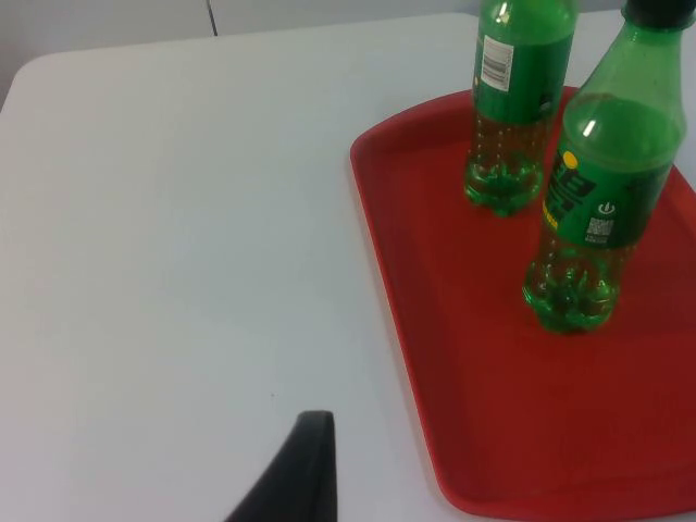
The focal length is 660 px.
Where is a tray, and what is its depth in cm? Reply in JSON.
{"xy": [547, 426], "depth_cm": 42.0}
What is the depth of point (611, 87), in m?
0.328
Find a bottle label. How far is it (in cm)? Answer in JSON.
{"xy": [518, 81], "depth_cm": 43.6}
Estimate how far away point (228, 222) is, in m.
0.548
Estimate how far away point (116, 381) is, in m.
0.456
